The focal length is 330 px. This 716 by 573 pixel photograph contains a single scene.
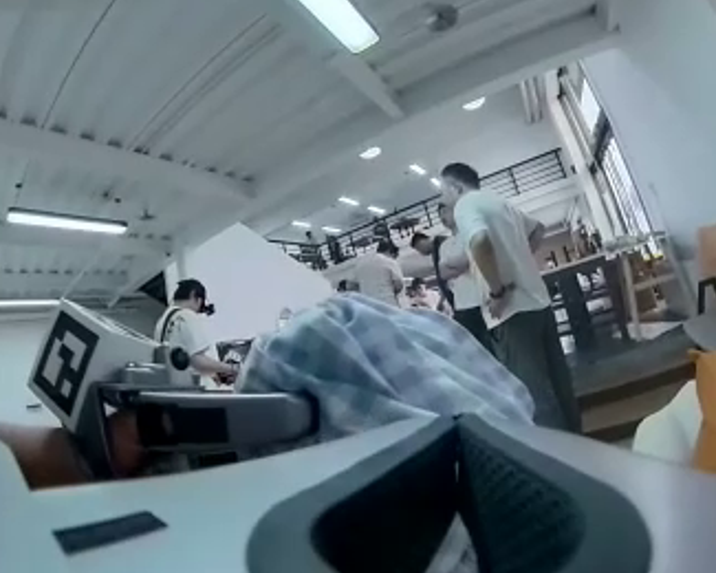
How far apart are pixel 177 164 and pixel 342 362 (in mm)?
3467

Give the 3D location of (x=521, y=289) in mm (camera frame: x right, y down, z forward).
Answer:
(718, 24, 1352)

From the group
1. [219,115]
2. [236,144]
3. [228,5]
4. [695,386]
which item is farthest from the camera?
[236,144]

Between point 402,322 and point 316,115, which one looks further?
point 316,115

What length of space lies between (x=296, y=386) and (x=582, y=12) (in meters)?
3.179

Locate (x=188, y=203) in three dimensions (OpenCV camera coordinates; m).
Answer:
(-2.016, -0.916, 3.822)

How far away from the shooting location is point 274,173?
3466mm

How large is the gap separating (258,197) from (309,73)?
165.1cm

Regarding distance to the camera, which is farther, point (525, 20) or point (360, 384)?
point (525, 20)

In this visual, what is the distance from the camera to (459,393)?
0.557ft

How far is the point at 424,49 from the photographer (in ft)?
6.964

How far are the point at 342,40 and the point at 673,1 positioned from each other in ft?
6.255

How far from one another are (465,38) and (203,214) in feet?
11.786

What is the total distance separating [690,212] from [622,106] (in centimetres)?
133.0

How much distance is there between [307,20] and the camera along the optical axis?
1.572m

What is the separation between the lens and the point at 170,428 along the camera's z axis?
0.560 feet

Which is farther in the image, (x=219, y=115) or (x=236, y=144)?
(x=236, y=144)

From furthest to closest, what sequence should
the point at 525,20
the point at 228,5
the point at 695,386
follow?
1. the point at 525,20
2. the point at 228,5
3. the point at 695,386

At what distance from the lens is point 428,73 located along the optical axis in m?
2.417

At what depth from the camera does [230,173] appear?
11.246 ft

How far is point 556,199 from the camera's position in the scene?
4378 millimetres

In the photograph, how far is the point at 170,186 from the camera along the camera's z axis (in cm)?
305.3

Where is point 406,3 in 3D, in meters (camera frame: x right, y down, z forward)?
(0.201, -1.787, 1.676)
